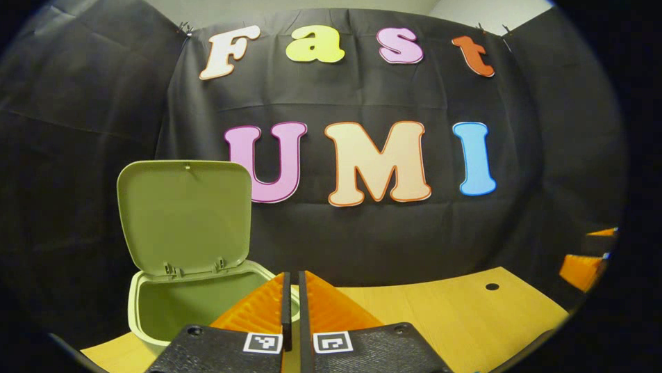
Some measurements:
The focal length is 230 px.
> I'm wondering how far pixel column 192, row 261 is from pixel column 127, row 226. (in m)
I'd say 0.115 m.
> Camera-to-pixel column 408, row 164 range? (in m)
That's 0.672 m.
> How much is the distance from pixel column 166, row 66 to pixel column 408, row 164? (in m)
They're about 1.067 m apart.
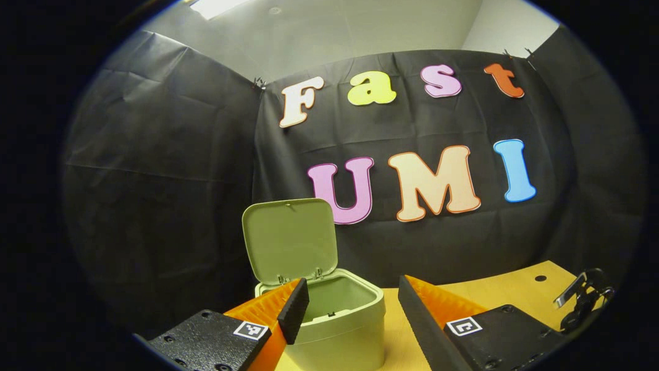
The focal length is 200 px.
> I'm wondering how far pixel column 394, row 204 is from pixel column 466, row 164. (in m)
I'd say 0.340 m.
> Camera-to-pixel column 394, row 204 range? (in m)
That's 0.713 m.
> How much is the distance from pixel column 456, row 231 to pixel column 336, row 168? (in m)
They're about 0.567 m apart.
